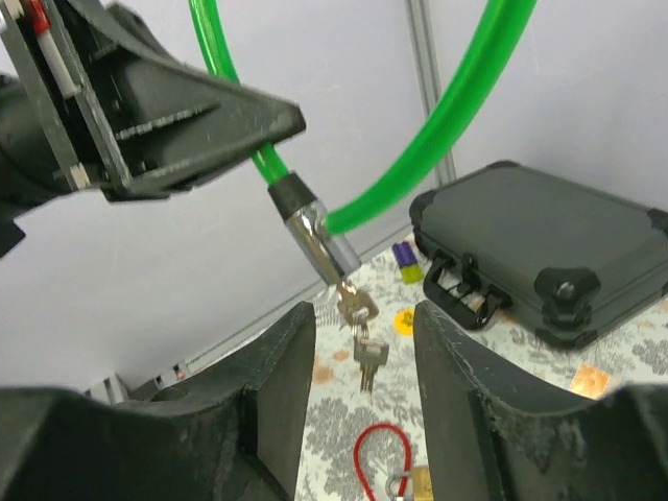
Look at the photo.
[request] Which is farther from the spot the photo was taken from, the spot at (453, 195) or the spot at (455, 125)?
[reply] the spot at (453, 195)
[request] How far into the scene is the spot at (108, 309), counting from the camera?
[reply] ~69.9 cm
[request] Judging by depth only, is the spot at (654, 228) nearer to the viewer than the spot at (588, 191)?
[reply] yes
[request] Can you tell how far the spot at (184, 384) is from the camera?
[reply] ~8.4 cm
[request] What's the camera's distance to the spot at (590, 212)?
[reply] ~56.4 cm
[request] What's the 3D distance the spot at (108, 309) to the spot at (590, 212)?
[reply] ~69.9 cm
